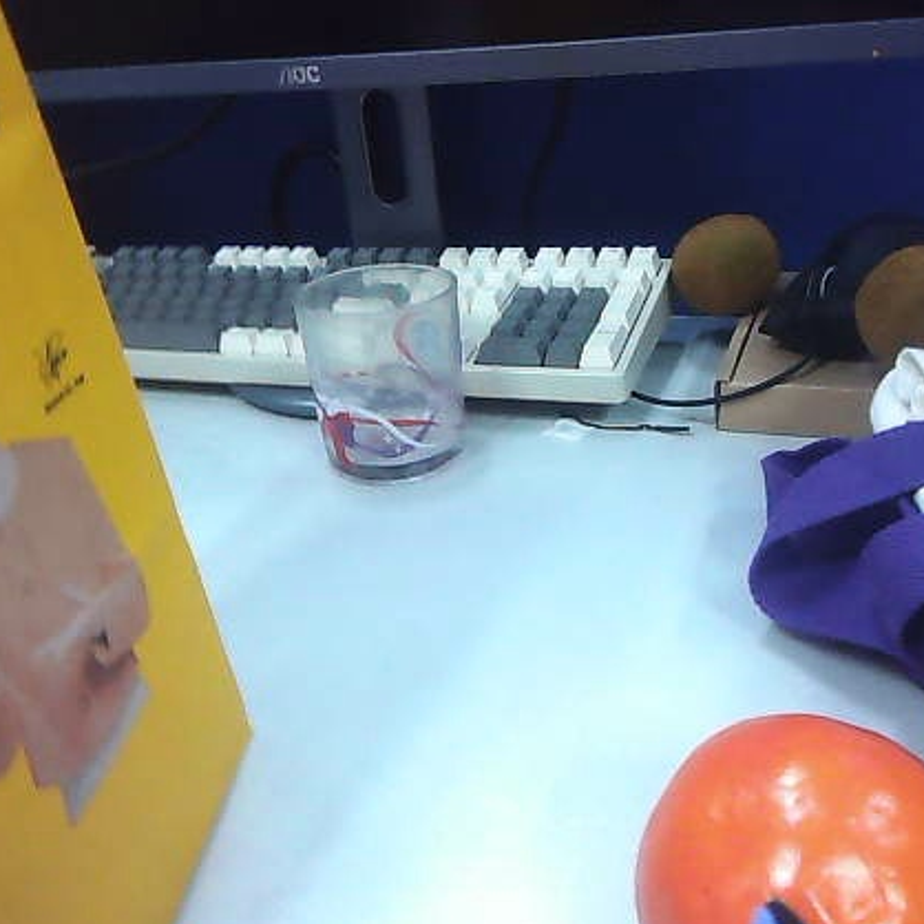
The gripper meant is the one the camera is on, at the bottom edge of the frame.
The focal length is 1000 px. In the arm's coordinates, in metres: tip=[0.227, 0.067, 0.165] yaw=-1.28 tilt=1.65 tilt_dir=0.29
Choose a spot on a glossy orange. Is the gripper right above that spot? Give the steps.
Glossy orange: pixel (810, 812)
Where the gripper would land: below the image
Gap right in the image ≈ 0.071 m
Gap up in the image ≈ 0.093 m
Image right, in the arm's axes = (cos(yaw), sin(yaw)) = (cos(-1.28), sin(-1.28)) = (0.287, -0.958)
Image up, in the arm's axes = (-sin(yaw), cos(yaw)) = (0.958, 0.287)
Move = gap right * image right + gap up * image up = 0.071 * (0.287, -0.958) + 0.093 * (0.958, 0.287) = (0.109, -0.041) m
New position = tip + move = (0.227, 0.067) + (0.109, -0.041) = (0.336, 0.026) m
Distance to move = sqrt(0.109^2 + (-0.041)^2) = 0.116 m
Lined up (within 0.02 m)? 0.116 >= 0.02, so no
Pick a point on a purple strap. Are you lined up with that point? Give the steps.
Purple strap: pixel (858, 569)
Where the gripper would land: below the image
Gap right in the image ≈ 0.126 m
Gap up in the image ≈ 0.229 m
Image right, in the arm's axes = (cos(yaw), sin(yaw)) = (cos(-1.28), sin(-1.28)) = (0.287, -0.958)
Image up, in the arm's axes = (-sin(yaw), cos(yaw)) = (0.958, 0.287)
Move = gap right * image right + gap up * image up = 0.126 * (0.287, -0.958) + 0.229 * (0.958, 0.287) = (0.256, -0.055) m
New position = tip + move = (0.227, 0.067) + (0.256, -0.055) = (0.483, 0.012) m
Distance to move = sqrt(0.256^2 + (-0.055)^2) = 0.262 m
Lined up (within 0.02 m)? 0.262 >= 0.02, so no
